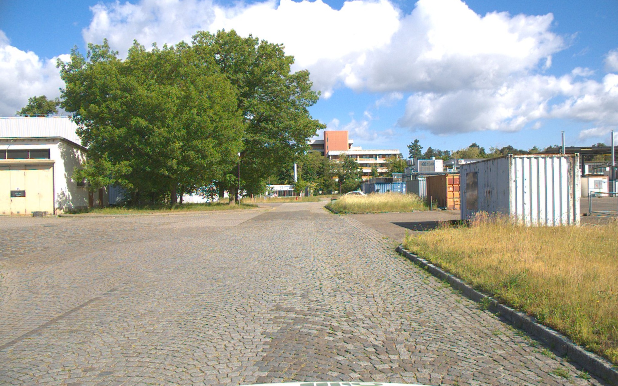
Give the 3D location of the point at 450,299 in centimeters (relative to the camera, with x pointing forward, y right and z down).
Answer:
(769, 202, 155)

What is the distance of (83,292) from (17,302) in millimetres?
959

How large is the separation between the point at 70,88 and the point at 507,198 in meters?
33.3

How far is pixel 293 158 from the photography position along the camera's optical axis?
189 feet

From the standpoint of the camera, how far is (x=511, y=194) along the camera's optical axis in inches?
703

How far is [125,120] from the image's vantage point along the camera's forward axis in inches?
1530

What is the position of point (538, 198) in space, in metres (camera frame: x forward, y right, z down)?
(17.90, 7.74, 0.29)

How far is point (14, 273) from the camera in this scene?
11242 mm

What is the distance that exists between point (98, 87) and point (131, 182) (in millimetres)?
11181

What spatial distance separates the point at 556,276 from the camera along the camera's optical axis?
7.32 meters

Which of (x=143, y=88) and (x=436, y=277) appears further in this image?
(x=143, y=88)

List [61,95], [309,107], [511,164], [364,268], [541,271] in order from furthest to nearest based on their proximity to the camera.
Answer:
1. [309,107]
2. [61,95]
3. [511,164]
4. [364,268]
5. [541,271]

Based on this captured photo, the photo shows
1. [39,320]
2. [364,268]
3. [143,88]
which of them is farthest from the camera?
[143,88]

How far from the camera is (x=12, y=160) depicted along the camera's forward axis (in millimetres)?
42884

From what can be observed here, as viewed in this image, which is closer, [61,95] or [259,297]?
[259,297]

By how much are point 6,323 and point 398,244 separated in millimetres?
11384

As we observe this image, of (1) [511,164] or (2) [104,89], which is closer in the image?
(1) [511,164]

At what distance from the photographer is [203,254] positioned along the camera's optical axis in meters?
13.4

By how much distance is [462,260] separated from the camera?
33.2 feet

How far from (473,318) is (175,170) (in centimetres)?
3556

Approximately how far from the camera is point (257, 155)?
178 feet

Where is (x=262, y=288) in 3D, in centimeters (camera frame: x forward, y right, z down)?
(844, -84, 152)

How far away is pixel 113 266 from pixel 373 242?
8.37 m
